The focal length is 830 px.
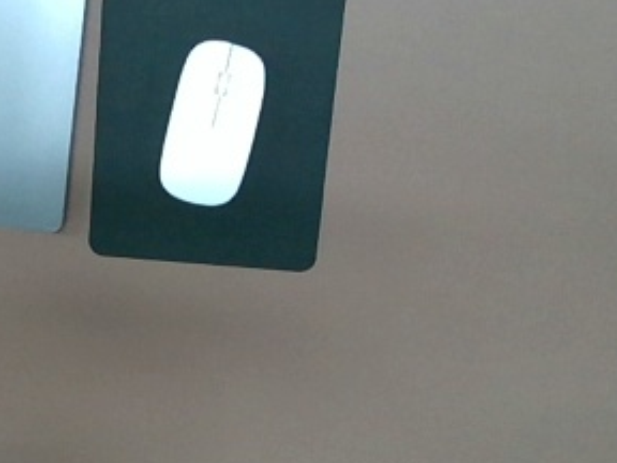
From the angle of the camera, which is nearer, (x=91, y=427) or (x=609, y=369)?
(x=91, y=427)

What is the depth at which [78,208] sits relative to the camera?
57.2 centimetres

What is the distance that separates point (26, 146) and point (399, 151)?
0.850 feet

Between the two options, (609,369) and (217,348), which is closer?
(217,348)

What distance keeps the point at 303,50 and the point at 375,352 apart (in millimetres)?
228

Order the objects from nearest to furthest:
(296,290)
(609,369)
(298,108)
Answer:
(298,108), (296,290), (609,369)

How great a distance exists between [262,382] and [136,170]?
0.185 m

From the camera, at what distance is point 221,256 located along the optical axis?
597 mm

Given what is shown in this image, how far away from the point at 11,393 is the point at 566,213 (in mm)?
424

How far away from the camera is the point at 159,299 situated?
0.600 meters

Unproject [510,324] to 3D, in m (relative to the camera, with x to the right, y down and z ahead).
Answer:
(0.144, 0.067, 0.641)

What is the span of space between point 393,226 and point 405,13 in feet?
0.485

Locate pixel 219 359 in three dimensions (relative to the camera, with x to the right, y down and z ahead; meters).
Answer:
(-0.067, 0.094, 0.619)

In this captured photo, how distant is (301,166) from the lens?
0.586 meters

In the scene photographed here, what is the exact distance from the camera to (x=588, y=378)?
0.660 meters

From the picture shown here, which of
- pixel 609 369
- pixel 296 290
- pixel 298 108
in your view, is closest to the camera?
pixel 298 108

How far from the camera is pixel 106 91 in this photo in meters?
0.553

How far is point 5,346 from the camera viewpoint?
59.4 centimetres

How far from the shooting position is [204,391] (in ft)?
2.047

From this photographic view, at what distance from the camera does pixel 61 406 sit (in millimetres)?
612

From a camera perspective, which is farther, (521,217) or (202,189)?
(521,217)

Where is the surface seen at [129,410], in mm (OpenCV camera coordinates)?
(-135, 135, 620)
